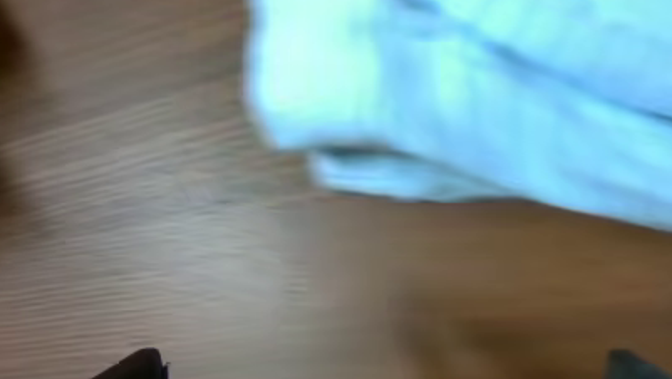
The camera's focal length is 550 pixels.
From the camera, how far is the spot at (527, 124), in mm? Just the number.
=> 126
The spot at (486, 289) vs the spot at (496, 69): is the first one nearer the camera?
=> No.
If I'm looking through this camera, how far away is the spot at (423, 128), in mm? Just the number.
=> 127
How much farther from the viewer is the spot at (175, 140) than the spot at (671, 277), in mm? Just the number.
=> 51
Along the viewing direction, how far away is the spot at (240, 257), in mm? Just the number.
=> 178
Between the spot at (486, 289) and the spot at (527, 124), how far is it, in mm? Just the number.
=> 52
